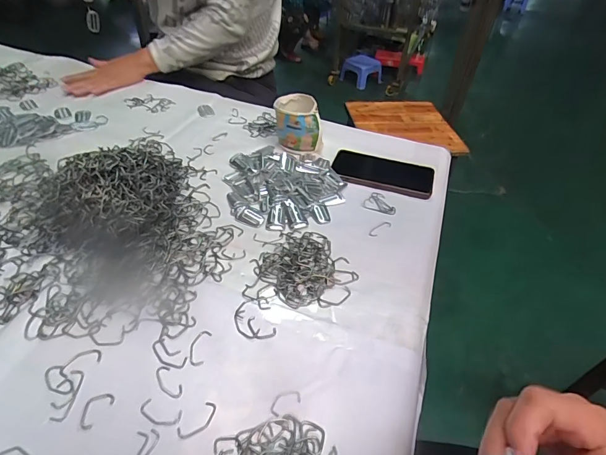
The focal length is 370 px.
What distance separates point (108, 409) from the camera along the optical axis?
34.7 centimetres

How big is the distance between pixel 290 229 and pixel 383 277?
0.470 ft

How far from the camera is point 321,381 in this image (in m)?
0.376

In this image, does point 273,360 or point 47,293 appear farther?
point 47,293

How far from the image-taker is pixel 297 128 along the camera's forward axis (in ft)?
2.109

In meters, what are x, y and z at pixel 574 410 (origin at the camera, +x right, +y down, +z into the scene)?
(0.157, 0.106, 0.217)

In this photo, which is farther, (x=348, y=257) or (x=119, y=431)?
(x=348, y=257)

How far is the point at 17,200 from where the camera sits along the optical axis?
1.783 ft

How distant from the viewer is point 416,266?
0.493m

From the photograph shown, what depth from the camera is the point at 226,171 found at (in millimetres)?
623

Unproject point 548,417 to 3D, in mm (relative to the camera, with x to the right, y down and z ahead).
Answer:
(139, 108, 213)

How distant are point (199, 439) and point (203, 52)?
0.797 m

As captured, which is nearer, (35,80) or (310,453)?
(310,453)

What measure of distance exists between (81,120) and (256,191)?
402 mm

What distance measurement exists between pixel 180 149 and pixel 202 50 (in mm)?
322

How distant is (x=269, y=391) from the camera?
366mm

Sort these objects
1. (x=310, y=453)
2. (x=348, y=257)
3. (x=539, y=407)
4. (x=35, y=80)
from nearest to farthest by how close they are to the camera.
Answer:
(x=539, y=407) → (x=310, y=453) → (x=348, y=257) → (x=35, y=80)

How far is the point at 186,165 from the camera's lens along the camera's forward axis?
62.9 cm

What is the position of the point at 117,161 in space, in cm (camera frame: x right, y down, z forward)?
(-24.4, -8.6, 49.2)

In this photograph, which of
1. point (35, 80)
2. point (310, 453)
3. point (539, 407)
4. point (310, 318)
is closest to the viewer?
point (539, 407)

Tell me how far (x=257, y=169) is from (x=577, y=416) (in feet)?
1.666

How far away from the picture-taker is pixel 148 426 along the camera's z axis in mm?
338

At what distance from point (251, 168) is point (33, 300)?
1.132ft
